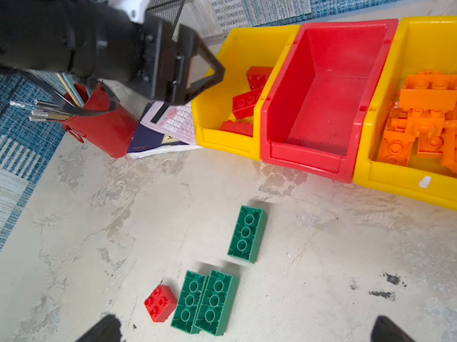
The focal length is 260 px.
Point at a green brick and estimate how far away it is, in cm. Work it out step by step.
Pixel: (253, 217)
Edge pixels: (234, 229), (262, 237)
Apparent size = √((262 - 234)² + (237 - 229)²) = 29 px
Real size ≈ 3.9 cm
Distance from the camera = focal length × real size / apparent size = 260 × 3.9 / 29 = 35.0 cm
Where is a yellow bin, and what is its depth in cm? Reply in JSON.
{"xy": [440, 44], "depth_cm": 28.4}
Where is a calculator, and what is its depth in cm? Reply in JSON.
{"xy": [167, 119], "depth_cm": 46.9}
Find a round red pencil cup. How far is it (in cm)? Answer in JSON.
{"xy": [107, 130], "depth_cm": 47.3}
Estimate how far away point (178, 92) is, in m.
0.245
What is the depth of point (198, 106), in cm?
38.1
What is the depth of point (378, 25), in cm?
29.9
